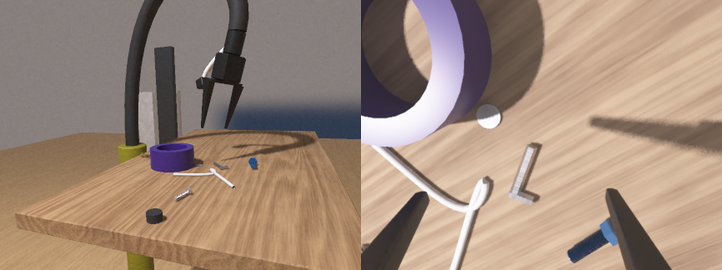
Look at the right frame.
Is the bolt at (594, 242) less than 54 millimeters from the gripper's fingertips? No.
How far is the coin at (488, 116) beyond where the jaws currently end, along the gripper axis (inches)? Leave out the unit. 3.7
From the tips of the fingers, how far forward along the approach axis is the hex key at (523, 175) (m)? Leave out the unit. 0.076
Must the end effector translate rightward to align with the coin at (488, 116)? No.
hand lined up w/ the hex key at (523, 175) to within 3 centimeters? No.
